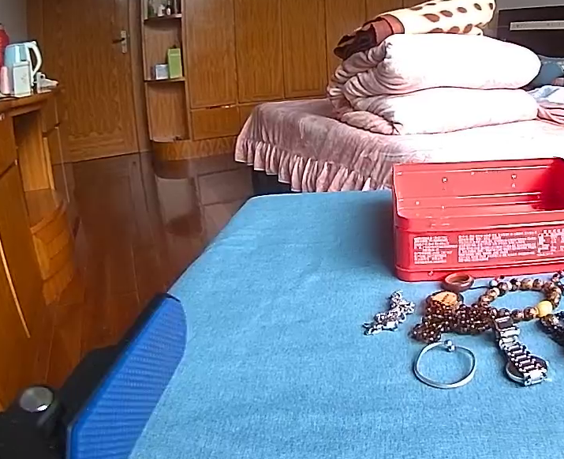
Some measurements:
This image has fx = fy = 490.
camera-nearest of pixel x=212, y=365 and pixel x=353, y=299: pixel x=212, y=365
3D dist pixel x=181, y=448 to pixel x=108, y=440: 24 cm
depth to pixel x=408, y=4: 381 cm
camera depth of pixel x=108, y=440: 8 cm
